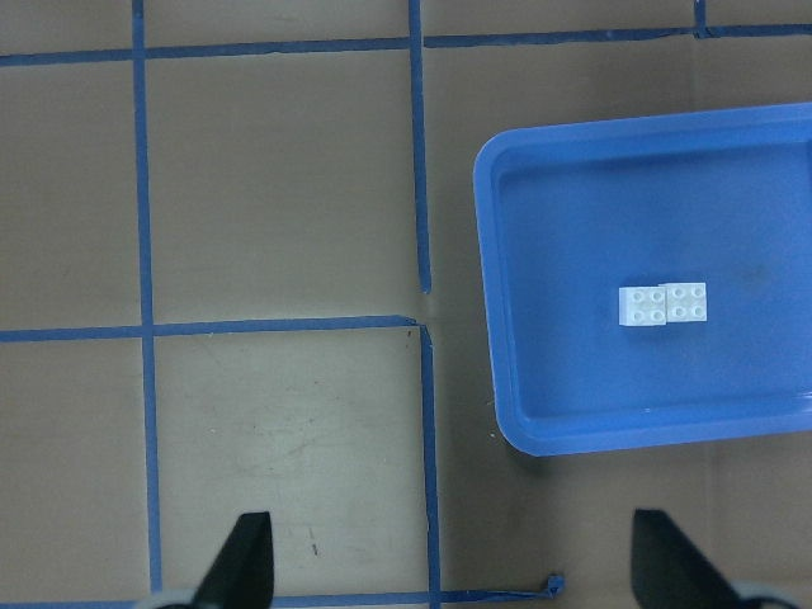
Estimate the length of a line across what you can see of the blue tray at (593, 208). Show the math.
Physical size ≈ 26.3 cm
Opposite edges: (640, 118), (670, 442)
Size in the image = √((670 − 640)² + (442 − 118)²) = 325 px
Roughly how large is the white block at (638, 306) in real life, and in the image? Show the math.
Physical size ≈ 3.7 cm
Opposite edges: (619, 306), (665, 306)
Size in the image = 665 − 619 = 46 px
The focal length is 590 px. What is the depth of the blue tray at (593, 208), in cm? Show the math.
Distance = focal length × physical size ÷ size in the image = 590 × 26.3 ÷ 325 = 47.7 cm
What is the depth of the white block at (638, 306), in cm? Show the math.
Distance = focal length × physical size ÷ size in the image = 590 × 3.7 ÷ 46 = 47.5 cm
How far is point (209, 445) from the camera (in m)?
0.51
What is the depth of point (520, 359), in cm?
50.8
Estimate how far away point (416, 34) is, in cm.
51.1
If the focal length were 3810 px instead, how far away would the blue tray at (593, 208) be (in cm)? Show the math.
Distance = focal length × physical size ÷ size in the image = 3810 × 26.3 ÷ 325 = 308.3 cm
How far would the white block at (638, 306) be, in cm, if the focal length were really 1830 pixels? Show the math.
Distance = focal length × physical size ÷ size in the image = 1830 × 3.7 ÷ 46 = 147.2 cm
